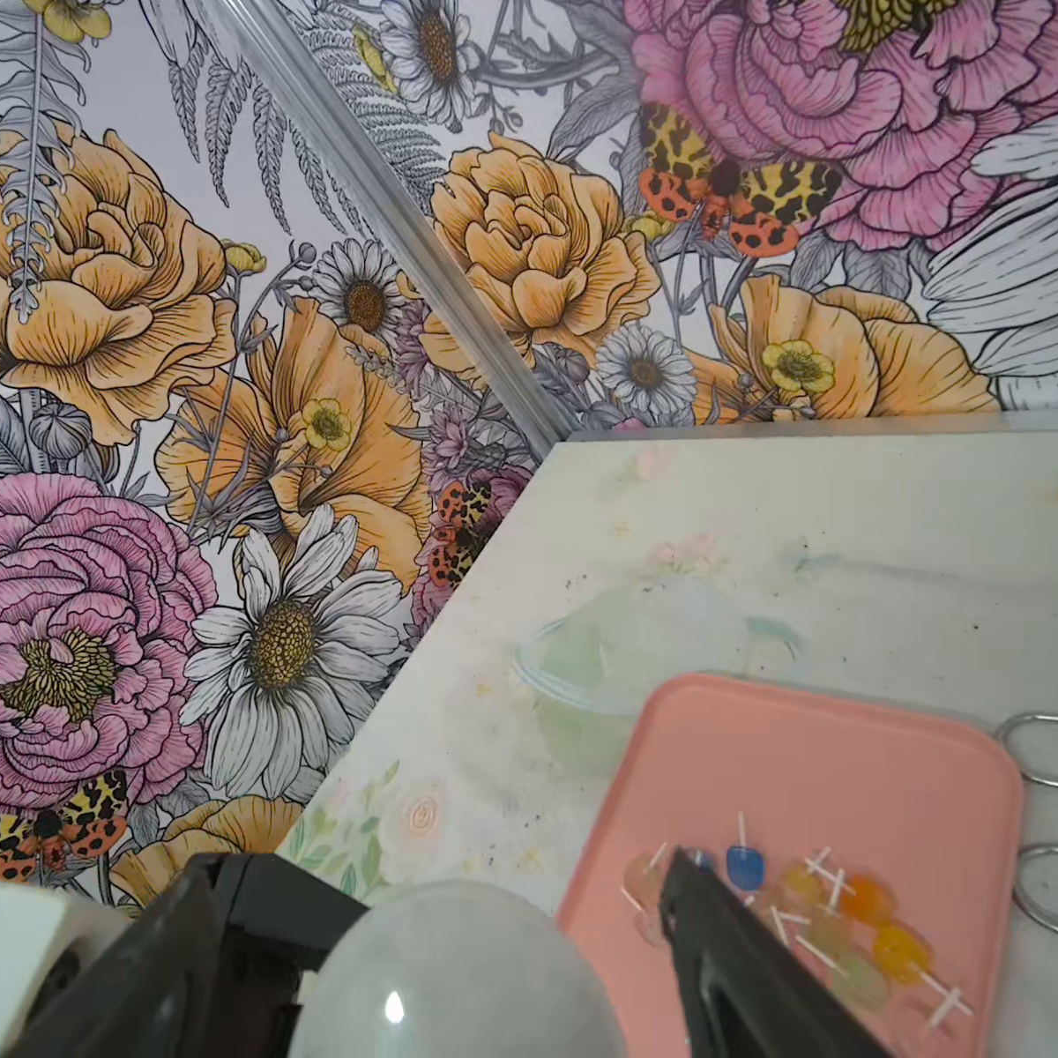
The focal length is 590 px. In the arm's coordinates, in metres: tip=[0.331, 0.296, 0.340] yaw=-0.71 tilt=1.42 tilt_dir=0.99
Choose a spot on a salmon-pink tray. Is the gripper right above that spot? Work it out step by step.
Salmon-pink tray: at (885, 784)
Where the gripper would land: (488, 916)
Gap right in the image ≈ 0.065 m
Gap up in the image ≈ 0.156 m
Image right, in the arm's axes = (cos(yaw), sin(yaw)) = (cos(-0.71), sin(-0.71)) = (0.758, -0.652)
Image up, in the arm's axes = (-sin(yaw), cos(yaw)) = (0.652, 0.758)
Move = gap right × image right + gap up × image up = 0.065 × (0.758, -0.652) + 0.156 × (0.652, 0.758) = (0.151, 0.076) m
Target = tip + move = (0.331, 0.296) + (0.151, 0.076) = (0.482, 0.372) m
Distance to move = √(0.151² + 0.076²) = 0.169 m
Lined up (within 0.02 m)? 0.169 ≥ 0.02, so no
